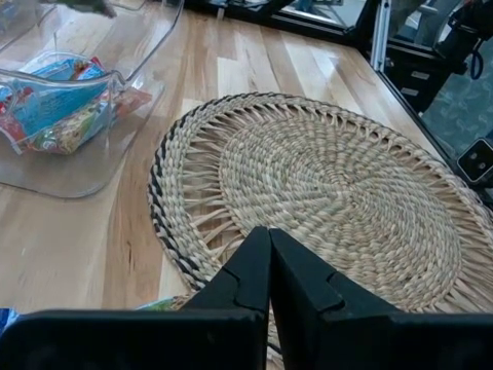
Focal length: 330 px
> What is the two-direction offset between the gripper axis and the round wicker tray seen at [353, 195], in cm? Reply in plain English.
You'd move 10.4 centimeters to the right and 7.0 centimeters down.
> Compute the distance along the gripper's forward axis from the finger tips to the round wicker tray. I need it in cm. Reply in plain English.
That'd be 22.4 centimeters.
